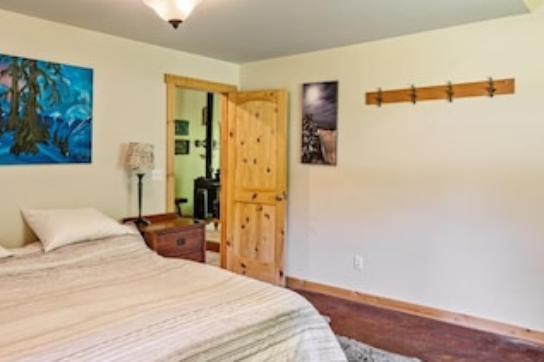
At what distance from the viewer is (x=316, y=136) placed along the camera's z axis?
14.1 ft

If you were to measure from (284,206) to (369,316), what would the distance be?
1.28 meters

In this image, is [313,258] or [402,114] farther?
[313,258]

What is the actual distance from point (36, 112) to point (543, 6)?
3.72 m

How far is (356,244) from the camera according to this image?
4095 mm

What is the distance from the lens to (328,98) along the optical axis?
13.7 ft

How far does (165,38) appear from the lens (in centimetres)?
377

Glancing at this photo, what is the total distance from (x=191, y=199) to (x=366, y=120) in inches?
182

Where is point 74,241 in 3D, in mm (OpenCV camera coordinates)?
(-1354, 399, 3068)

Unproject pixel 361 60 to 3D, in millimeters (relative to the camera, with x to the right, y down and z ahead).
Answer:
(822, -1118, 3969)

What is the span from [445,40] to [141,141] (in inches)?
107

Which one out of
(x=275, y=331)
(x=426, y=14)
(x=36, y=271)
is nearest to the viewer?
(x=275, y=331)

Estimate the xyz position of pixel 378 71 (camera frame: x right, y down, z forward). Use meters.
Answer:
(0.95, -1.00, 3.87)

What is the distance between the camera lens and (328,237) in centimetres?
429

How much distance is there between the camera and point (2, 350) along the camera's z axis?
1.69 metres

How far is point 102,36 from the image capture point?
11.9ft

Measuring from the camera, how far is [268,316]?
2.19m

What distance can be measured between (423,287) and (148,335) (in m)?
2.55

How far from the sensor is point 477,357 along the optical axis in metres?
2.94

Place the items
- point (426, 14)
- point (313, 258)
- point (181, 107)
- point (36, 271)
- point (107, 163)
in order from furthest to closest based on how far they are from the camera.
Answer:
point (181, 107) → point (313, 258) → point (107, 163) → point (426, 14) → point (36, 271)

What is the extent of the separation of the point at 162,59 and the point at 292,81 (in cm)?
130

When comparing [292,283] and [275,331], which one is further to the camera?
[292,283]
